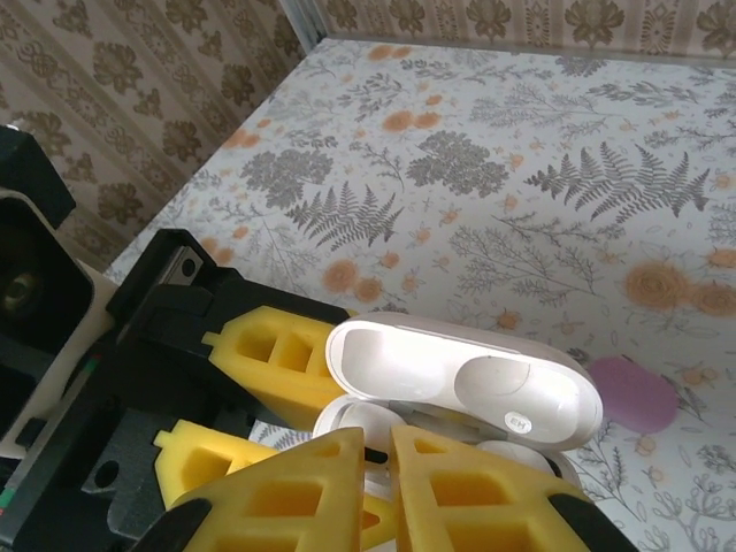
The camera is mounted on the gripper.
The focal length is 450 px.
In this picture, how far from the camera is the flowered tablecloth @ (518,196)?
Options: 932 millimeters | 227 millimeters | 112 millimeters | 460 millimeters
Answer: 460 millimeters
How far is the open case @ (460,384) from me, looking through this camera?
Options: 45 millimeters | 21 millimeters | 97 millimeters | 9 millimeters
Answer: 97 millimeters
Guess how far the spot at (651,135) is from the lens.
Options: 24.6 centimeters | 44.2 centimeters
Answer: 44.2 centimeters
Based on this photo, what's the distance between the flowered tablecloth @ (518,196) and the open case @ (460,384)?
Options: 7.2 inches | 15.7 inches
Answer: 15.7 inches
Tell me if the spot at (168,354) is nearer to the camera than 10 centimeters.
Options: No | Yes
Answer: No
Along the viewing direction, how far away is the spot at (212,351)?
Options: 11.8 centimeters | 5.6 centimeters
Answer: 11.8 centimeters
